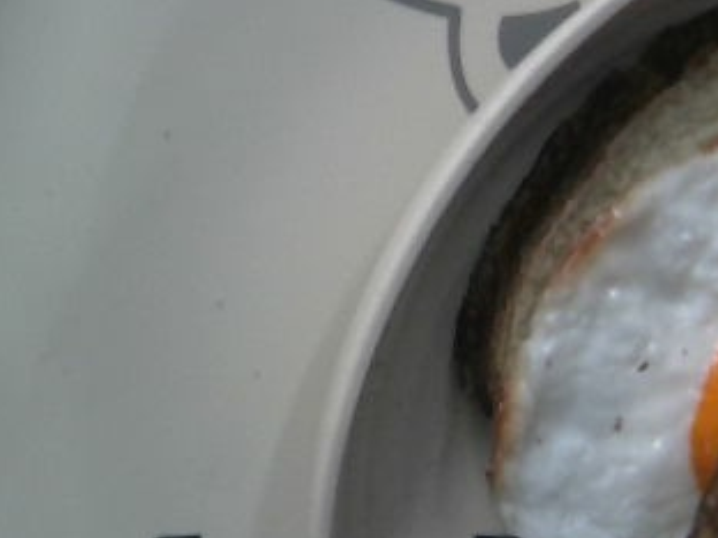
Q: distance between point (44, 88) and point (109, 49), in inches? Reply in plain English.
Around 0.4 inches.
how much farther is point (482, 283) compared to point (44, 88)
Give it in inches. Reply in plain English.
1.5 inches.
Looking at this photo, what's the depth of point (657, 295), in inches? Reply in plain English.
7.3 inches from the camera.
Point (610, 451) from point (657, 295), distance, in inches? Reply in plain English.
Around 1.2 inches, point to point.
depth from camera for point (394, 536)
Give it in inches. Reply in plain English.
About 7.8 inches from the camera.
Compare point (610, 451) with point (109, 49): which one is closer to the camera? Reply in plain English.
That's point (109, 49).
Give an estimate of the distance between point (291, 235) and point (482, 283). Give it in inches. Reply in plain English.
The distance is about 1.4 inches.
